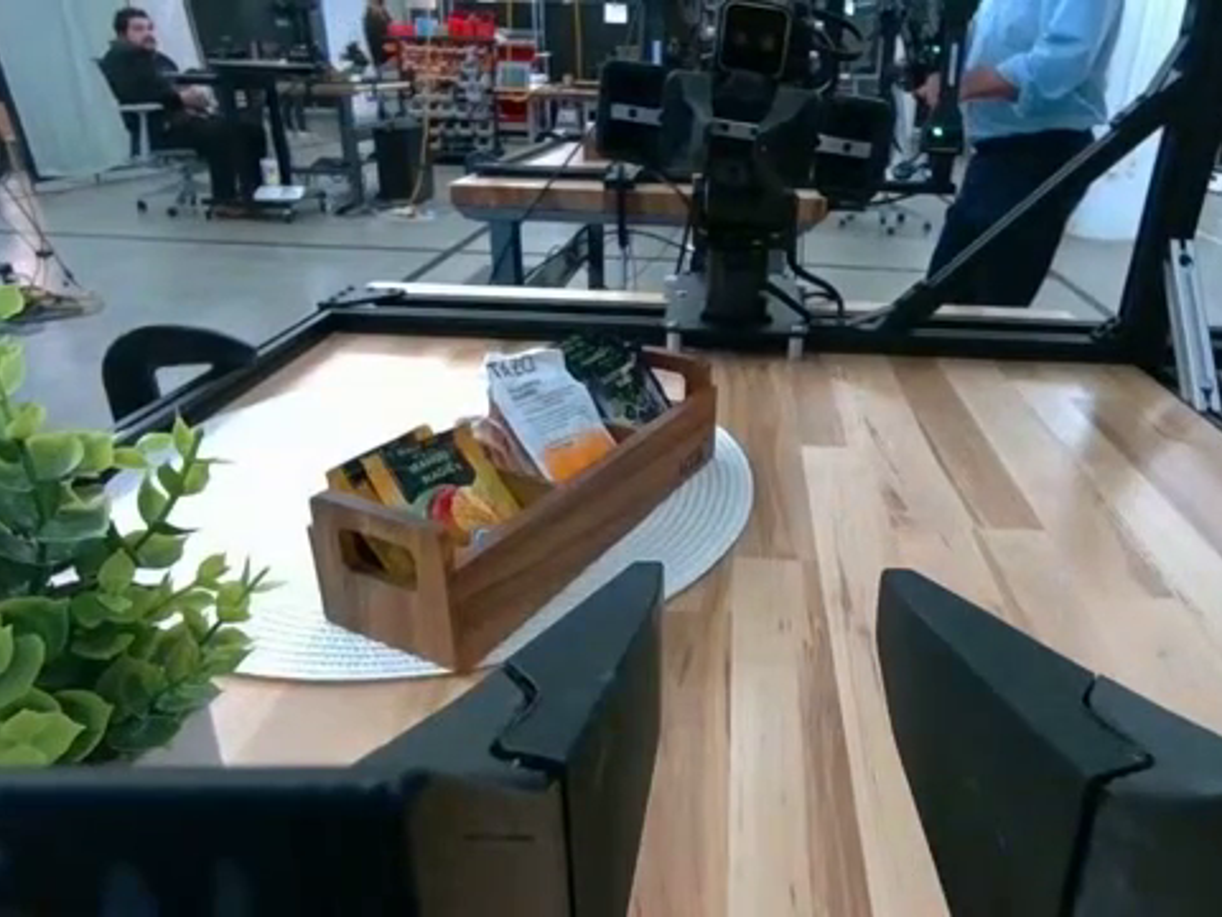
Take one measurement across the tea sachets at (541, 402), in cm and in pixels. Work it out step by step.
Real size ≈ 7.0 cm
Edge pixels: (507, 354), (588, 468)
Size in pixels = √((588 − 507)² + (468 − 354)²) = 140 px
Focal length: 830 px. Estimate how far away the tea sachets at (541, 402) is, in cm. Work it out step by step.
Depth = focal length × real size / size in pixels = 830 × 7.0 / 140 = 41.5 cm
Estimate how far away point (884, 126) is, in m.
0.539
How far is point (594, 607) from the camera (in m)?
0.089
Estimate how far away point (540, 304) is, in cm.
84.0
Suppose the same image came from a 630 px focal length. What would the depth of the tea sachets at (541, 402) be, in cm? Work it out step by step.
Depth = focal length × real size / size in pixels = 630 × 7.0 / 140 = 31.5 cm
